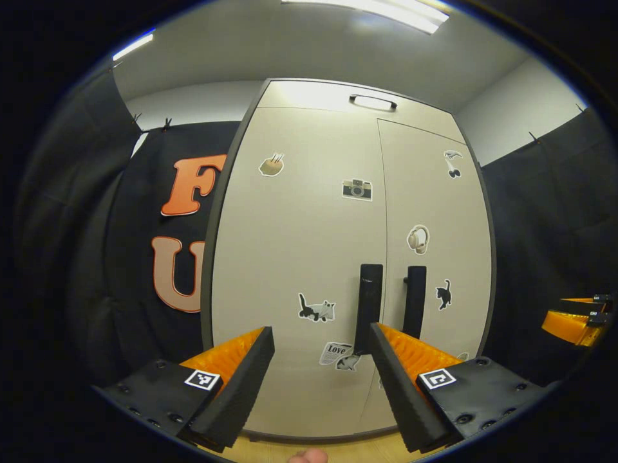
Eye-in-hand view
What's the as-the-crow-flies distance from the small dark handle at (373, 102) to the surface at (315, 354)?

Approximately 57.3 cm.

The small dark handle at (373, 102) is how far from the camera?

It's 37.7 cm away.

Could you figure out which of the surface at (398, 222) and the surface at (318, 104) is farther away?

The surface at (318, 104) is the farther one.

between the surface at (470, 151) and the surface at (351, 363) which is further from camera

Looks like the surface at (470, 151).

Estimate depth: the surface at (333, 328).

24.9 cm, roughly.

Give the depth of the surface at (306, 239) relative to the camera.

I'd say 28.0 cm.

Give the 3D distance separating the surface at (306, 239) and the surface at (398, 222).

Close to 14.2 cm.

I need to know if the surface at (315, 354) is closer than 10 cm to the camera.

No

